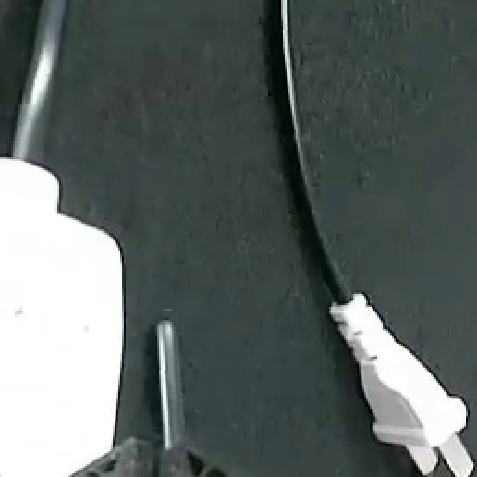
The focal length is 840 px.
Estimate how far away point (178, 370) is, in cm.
15.4
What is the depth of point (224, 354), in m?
0.169
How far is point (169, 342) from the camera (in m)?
0.152
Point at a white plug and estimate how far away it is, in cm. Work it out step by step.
Pixel: (420, 416)
Endpoints: (374, 416), (425, 368)
Size in the image = √((425 - 374)² + (416 - 368)²) = 70 px
Real size ≈ 1.7 cm
Distance from the camera = focal length × real size / size in the image = 840 × 1.7 / 70 = 20.4 cm
